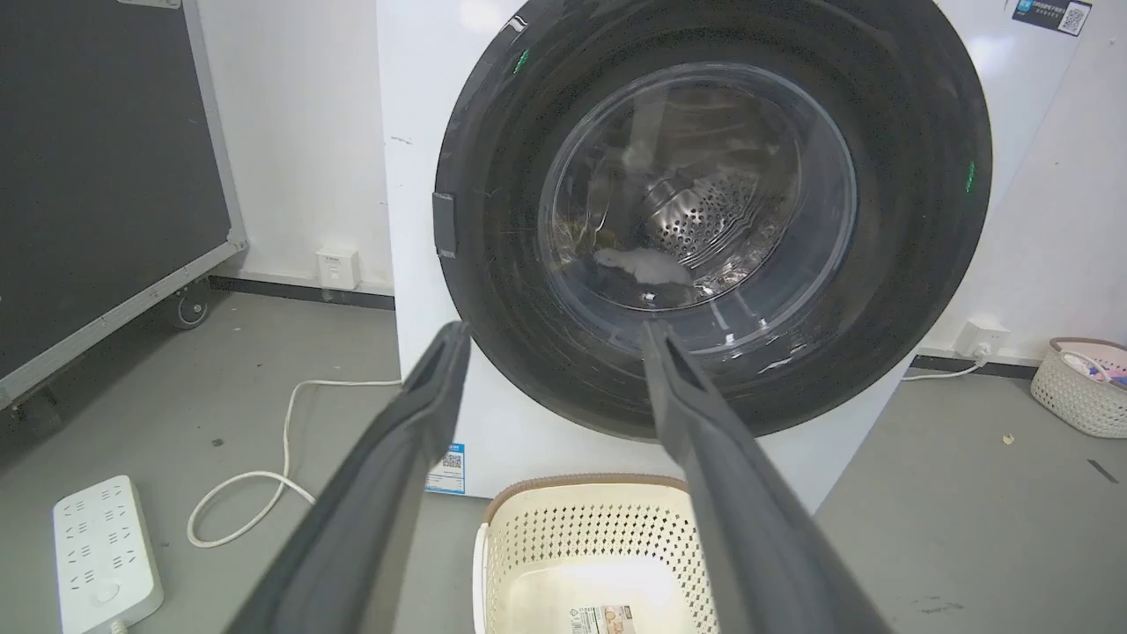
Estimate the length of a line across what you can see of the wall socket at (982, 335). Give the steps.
Real size ≈ 11.9 cm
Edges: (971, 358), (992, 318)
Size in pixels = √((992 − 971)² + (358 − 318)²) = 45 px
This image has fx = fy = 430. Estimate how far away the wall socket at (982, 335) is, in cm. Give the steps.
Distance from the camera = focal length × real size ÷ size in pixels = 430 × 11.9 ÷ 45 = 113.7 cm
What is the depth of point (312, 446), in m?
0.750
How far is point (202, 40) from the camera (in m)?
0.855
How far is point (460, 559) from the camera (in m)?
0.606
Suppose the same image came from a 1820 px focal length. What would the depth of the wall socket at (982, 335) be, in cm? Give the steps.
Distance from the camera = focal length × real size ÷ size in pixels = 1820 × 11.9 ÷ 45 = 481.3 cm
